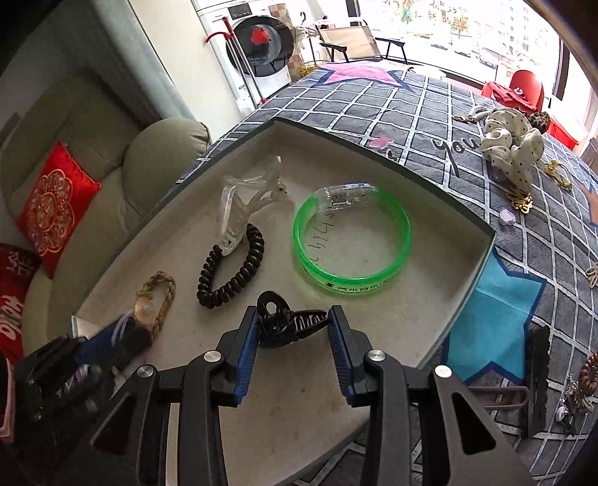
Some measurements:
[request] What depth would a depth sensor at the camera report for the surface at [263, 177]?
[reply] 0.16 m
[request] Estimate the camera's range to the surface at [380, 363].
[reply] 0.07 m
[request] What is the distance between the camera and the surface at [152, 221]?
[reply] 0.17 m
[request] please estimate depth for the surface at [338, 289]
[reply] 0.13 m
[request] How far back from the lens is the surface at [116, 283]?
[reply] 0.17 m
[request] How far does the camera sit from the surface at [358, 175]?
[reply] 0.16 m
